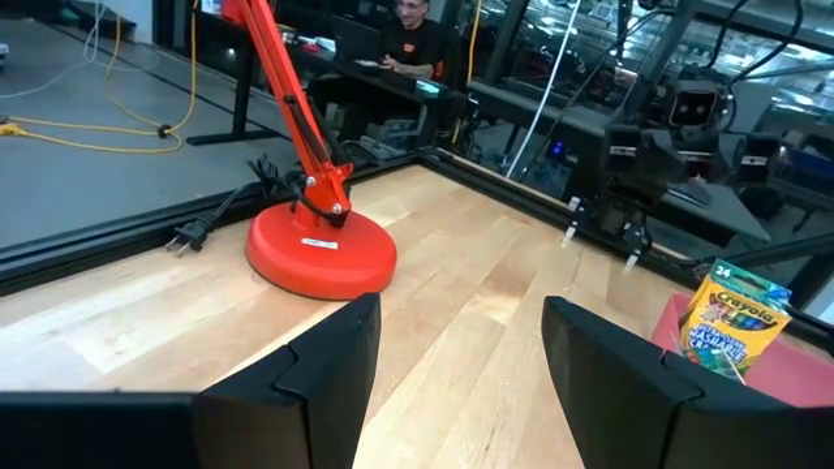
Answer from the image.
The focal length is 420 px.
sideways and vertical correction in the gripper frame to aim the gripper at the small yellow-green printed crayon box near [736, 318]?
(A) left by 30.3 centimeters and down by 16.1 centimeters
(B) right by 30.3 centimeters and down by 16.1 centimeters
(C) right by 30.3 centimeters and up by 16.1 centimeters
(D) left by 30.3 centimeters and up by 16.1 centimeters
B
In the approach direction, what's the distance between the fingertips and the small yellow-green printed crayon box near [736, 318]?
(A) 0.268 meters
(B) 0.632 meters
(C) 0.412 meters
A
